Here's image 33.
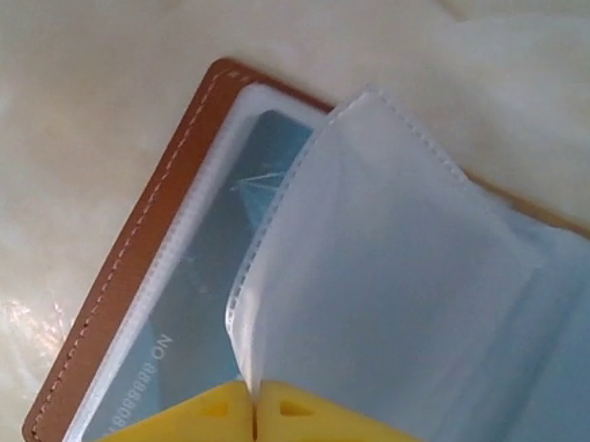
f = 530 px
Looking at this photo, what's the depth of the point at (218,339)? ~12.1 centimetres.
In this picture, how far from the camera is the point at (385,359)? ~11.9 centimetres.
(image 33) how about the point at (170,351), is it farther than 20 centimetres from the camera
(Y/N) N.
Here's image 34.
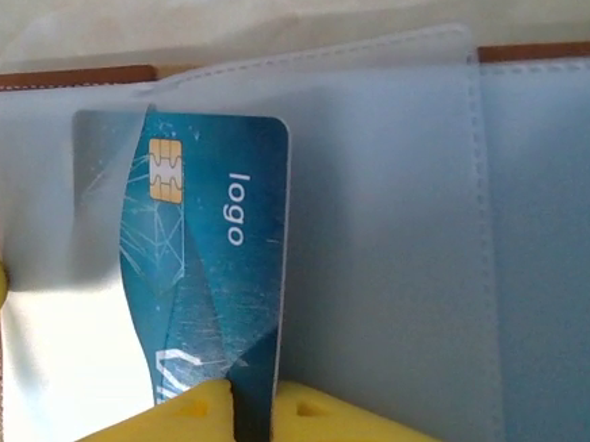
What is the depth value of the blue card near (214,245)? ~8.8 centimetres.
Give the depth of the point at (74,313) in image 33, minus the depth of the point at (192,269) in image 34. 3.8 centimetres.
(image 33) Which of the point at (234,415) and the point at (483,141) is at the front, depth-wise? The point at (234,415).
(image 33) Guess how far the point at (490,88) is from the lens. ~12.5 centimetres.
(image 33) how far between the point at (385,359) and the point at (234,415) ~5.1 centimetres.
